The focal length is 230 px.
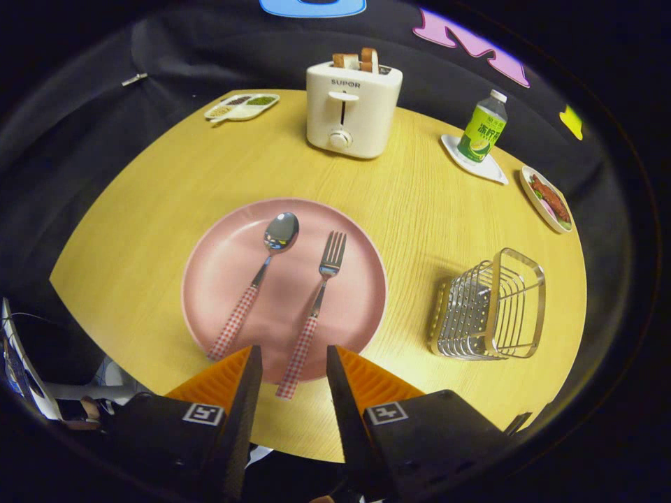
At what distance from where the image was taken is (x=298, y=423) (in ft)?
0.499

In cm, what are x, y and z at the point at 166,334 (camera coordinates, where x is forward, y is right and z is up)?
(18.0, -17.7, -10.2)

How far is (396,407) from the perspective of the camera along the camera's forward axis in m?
0.067

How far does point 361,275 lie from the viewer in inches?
8.98

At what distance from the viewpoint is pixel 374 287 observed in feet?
0.717

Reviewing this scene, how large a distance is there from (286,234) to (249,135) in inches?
11.65

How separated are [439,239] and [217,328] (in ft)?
0.922

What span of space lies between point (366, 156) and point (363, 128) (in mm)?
58

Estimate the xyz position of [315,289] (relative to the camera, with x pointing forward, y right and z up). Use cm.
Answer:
(21.9, -1.9, -4.2)

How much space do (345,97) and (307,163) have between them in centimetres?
13.7

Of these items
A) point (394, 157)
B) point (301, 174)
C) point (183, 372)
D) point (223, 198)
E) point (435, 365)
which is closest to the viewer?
point (183, 372)

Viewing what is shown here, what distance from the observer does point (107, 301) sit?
7.27 inches

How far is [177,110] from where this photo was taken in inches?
21.25

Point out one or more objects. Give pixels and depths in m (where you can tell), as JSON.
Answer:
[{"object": "wire cutlery holder", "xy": [491, 307]}, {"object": "pink plate", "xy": [215, 272], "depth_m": 0.213}, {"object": "bench", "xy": [138, 230], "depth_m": 0.244}, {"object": "spoon", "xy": [257, 279], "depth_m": 0.211}, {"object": "fork", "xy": [314, 307], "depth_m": 0.204}]

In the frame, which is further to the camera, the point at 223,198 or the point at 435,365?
the point at 223,198

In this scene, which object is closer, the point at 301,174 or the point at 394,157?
the point at 301,174

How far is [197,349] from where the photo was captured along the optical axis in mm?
177

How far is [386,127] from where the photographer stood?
278mm
